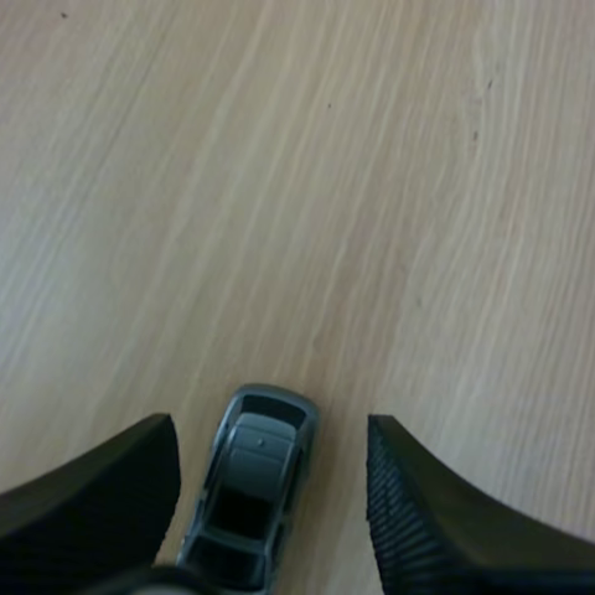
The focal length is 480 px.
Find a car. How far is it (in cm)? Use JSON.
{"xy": [262, 451], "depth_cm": 12.4}
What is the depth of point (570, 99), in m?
0.180
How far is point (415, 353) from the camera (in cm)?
15.4
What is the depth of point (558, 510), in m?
0.150
